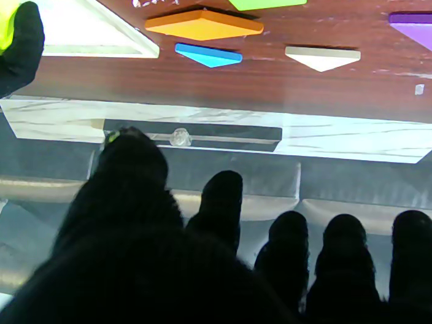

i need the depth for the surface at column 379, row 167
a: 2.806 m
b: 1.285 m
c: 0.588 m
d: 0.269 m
c: 0.588 m
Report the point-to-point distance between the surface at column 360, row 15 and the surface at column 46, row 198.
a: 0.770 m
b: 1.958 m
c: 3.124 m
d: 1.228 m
a: 0.770 m
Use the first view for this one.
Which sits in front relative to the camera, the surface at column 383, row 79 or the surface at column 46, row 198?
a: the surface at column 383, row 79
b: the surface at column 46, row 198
a: the surface at column 383, row 79
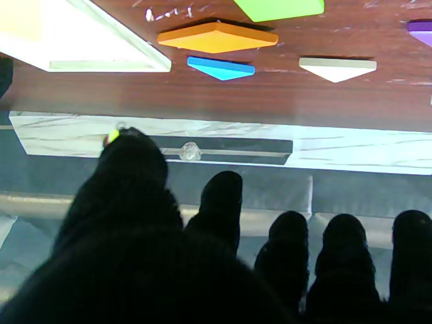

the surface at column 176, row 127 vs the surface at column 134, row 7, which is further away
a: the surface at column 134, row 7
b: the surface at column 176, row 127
b: the surface at column 176, row 127
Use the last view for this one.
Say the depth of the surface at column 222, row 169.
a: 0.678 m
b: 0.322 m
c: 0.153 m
a: 0.678 m
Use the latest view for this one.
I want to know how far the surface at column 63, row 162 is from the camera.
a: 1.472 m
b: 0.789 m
b: 0.789 m
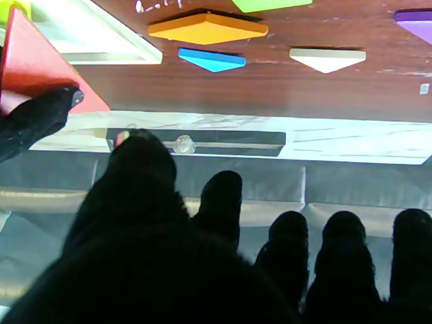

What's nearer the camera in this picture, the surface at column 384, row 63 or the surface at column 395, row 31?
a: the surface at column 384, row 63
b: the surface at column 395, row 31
b: the surface at column 395, row 31
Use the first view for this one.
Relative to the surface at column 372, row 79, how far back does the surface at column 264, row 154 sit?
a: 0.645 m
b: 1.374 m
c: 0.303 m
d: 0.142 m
c: 0.303 m
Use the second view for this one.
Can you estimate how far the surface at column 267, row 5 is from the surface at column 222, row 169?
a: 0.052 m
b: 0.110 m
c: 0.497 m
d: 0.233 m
c: 0.497 m
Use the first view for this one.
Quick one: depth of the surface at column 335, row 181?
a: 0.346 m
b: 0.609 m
b: 0.609 m
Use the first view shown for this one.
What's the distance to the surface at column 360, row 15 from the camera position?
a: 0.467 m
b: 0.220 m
b: 0.220 m
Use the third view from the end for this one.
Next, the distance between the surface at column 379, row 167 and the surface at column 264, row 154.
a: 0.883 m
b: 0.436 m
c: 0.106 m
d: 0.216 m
d: 0.216 m
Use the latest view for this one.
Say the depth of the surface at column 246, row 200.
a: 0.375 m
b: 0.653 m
b: 0.653 m
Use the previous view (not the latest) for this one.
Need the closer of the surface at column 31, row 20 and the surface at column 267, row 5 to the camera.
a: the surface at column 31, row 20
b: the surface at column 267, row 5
b: the surface at column 267, row 5
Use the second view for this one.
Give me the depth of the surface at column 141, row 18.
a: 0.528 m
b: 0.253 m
b: 0.253 m
